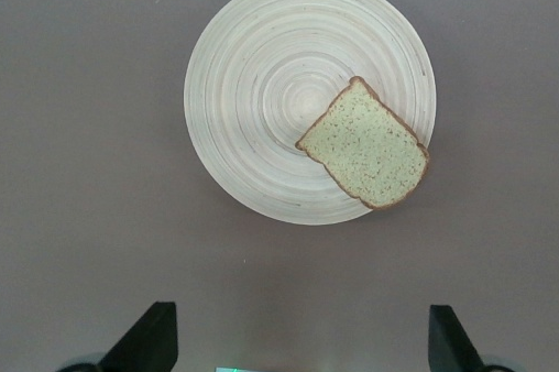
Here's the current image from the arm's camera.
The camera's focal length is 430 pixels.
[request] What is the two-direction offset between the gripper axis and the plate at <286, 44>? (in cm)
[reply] left 4.5 and up 15.9
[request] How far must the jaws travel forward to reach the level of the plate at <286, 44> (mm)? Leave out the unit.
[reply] 361
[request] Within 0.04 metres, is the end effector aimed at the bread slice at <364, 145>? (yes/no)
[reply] No.
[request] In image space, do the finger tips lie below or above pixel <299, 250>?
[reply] Below.
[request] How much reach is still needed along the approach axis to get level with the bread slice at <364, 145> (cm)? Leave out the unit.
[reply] 35.3
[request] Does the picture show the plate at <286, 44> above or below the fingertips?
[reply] Above.
